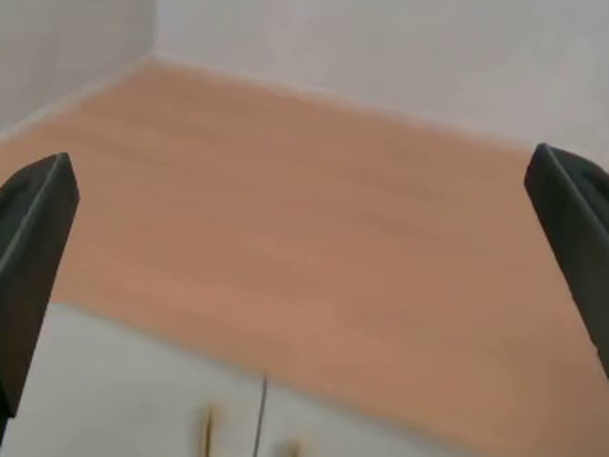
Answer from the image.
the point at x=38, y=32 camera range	76 centimetres
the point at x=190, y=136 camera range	83 centimetres
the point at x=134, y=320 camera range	52 centimetres
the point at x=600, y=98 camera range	89 centimetres
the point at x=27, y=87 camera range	78 centimetres
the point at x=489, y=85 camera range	92 centimetres
